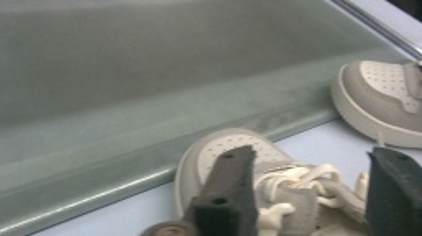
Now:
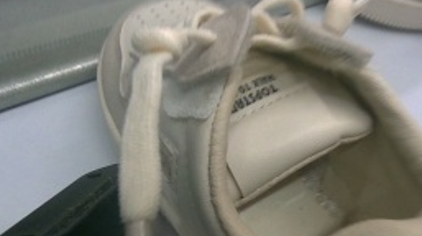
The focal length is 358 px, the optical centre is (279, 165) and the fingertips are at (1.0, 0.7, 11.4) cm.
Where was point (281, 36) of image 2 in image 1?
[327, 197]
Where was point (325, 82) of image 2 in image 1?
[351, 223]
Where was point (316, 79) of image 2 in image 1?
[344, 220]
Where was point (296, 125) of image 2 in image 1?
out of view
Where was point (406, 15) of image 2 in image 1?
[401, 138]
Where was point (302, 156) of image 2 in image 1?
out of view
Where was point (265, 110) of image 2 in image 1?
out of view
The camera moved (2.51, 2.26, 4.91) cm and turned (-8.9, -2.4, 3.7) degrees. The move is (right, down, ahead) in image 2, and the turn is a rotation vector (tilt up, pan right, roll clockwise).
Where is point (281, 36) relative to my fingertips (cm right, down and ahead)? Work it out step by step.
Same point in image 1: (327, 197)
Lens distortion: small
Corrected for the turn = (327, 197) rotated by (8.9, 2.4, -3.7) degrees = (342, 138)
Parallax in y = 138 - 36 = 102 px
Pixels from centre = 138 - 165 = -27 px
Depth = (focal length * move down - pixels from centre * move ahead) / parallax = (358 * 2.26 - (-27) * 4.91) / 102 = (809.08 - (-132.57)) / 102 = 941.65 / 102 = 9.2 cm
Right of the camera = (x - centre x) * depth / focal length = (281 - 279) * 9.2 / 358 = 0.1 cm
Down from the camera = (y - centre y) * depth / focal length = (36 - 165) * 9.2 / 358 = -3.3 cm
From the fingertips = (right, down, depth) - fingertips = (0.1, -3.3, 9.2) - (1.0, 0.7, 11.4) = (-0.9, -4.0, -2.2) cm
Is that point where the fingertips would close? no
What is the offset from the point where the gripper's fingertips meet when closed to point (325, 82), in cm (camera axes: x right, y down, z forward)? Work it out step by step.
Same point in image 1: (351, 223)
Lens distortion: small
Corrected for the turn = (351, 223) rotated by (8.9, 2.4, -3.7) degrees = (368, 162)
Parallax in y = 162 - 82 = 80 px
Pixels from centre = 162 - 165 = -3 px
Depth = (focal length * move down - pixels from centre * move ahead) / parallax = (358 * 2.26 - (-3) * 4.91) / 80 = (809.08 - (-14.73)) / 80 = 823.81 / 80 = 10.3 cm
Right of the camera = (x - centre x) * depth / focal length = (325 - 279) * 10.3 / 358 = 1.3 cm
Down from the camera = (y - centre y) * depth / focal length = (82 - 165) * 10.3 / 358 = -2.4 cm
From the fingertips = (right, down, depth) - fingertips = (1.3, -2.4, 10.3) - (1.0, 0.7, 11.4) = (0.3, -3.1, -1.1) cm
Is that point where the fingertips would close? no
